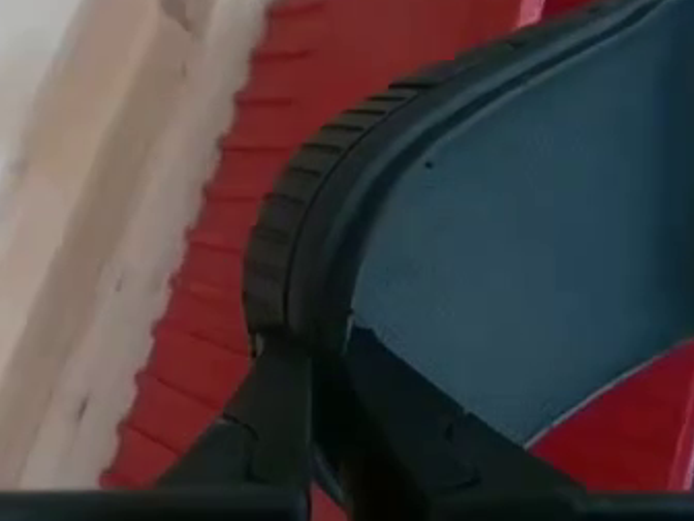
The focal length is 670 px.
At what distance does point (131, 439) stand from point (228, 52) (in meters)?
0.251

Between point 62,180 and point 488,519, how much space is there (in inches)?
13.55

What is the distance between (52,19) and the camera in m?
0.326

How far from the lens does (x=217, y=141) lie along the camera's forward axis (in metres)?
0.432

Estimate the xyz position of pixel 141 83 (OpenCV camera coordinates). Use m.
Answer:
(-0.120, -0.103, 0.376)

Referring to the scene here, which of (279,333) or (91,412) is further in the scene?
(91,412)

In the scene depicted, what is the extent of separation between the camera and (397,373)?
0.088 m

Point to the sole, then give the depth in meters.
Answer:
(294, 309), 0.101 meters

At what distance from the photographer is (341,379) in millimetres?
89

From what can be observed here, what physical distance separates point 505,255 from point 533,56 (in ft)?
0.167

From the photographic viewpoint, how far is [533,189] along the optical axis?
16.3cm

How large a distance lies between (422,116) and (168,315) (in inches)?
13.03

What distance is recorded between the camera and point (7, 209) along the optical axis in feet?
1.063

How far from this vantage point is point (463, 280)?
0.156 meters

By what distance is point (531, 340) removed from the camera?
0.175 m

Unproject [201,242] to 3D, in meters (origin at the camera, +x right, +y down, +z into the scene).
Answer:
(-0.092, -0.011, 0.415)

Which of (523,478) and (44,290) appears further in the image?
(44,290)

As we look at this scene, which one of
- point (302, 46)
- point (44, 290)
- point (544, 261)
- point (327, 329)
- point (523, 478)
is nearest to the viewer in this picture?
point (523, 478)
